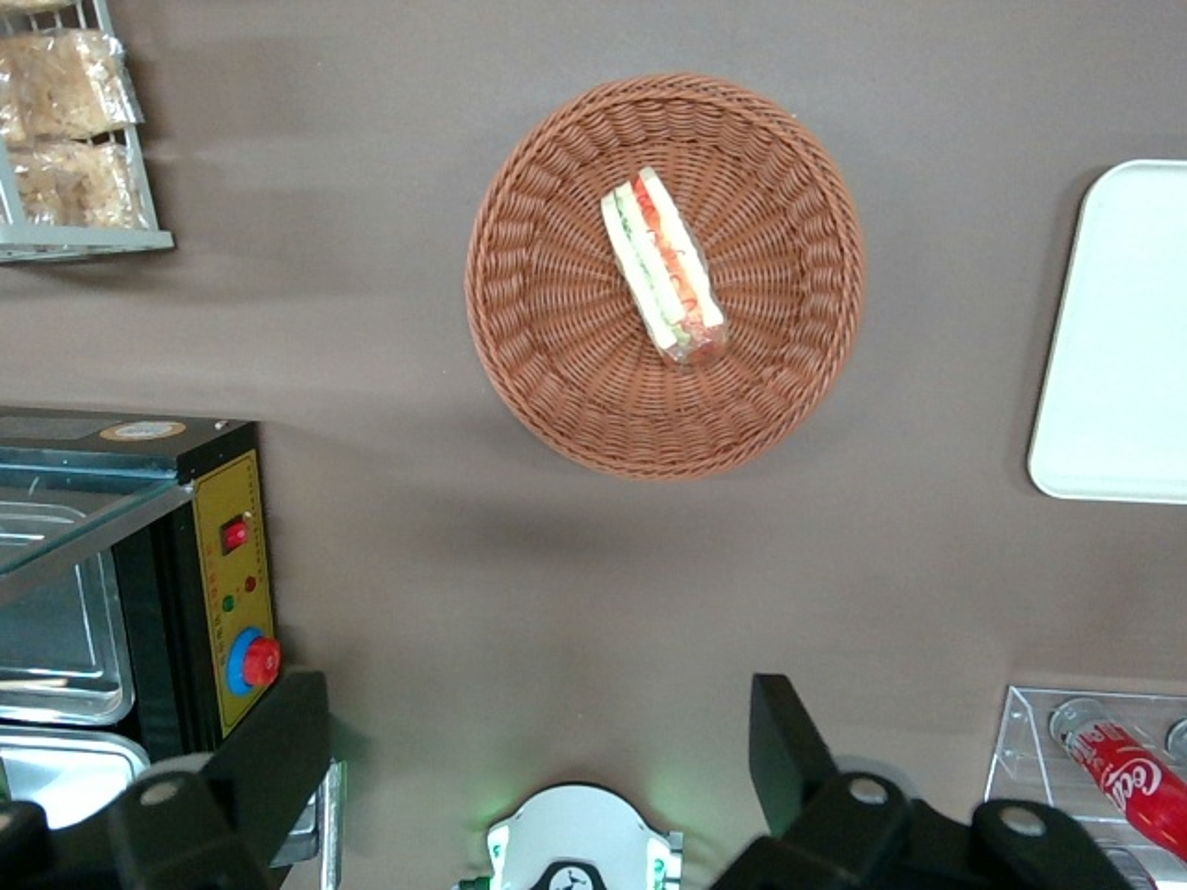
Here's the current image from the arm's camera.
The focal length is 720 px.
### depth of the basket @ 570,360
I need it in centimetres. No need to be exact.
About 60 centimetres.

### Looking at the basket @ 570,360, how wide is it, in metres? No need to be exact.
It's about 0.29 metres across.

